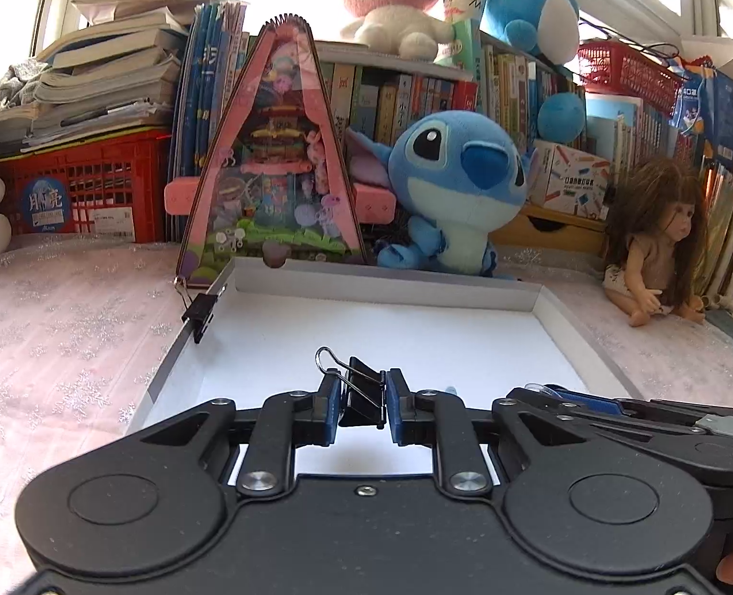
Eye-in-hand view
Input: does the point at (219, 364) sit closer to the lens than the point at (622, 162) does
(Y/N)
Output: Y
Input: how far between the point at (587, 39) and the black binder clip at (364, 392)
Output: about 70.6 cm
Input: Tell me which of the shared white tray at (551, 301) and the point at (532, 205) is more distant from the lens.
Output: the point at (532, 205)
